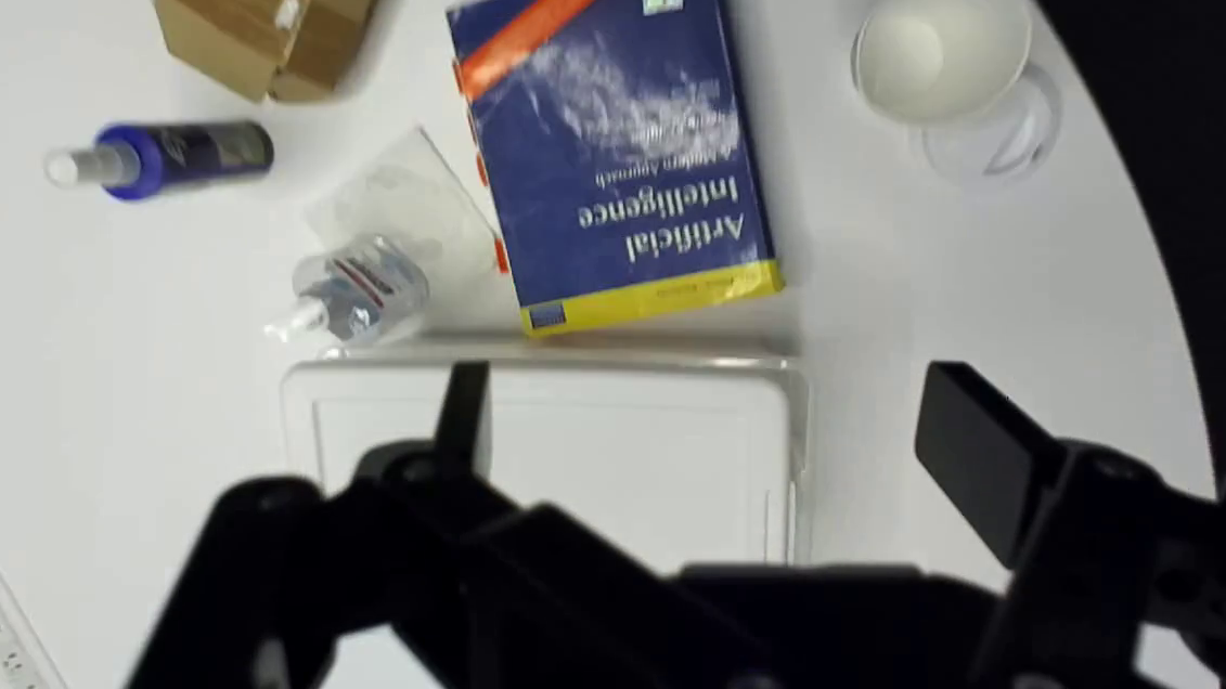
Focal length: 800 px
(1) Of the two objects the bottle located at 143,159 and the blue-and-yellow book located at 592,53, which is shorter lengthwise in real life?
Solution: The bottle.
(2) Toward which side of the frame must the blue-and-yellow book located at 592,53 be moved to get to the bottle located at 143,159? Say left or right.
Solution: Left.
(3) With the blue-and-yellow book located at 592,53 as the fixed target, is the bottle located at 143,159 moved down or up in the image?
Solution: Up.
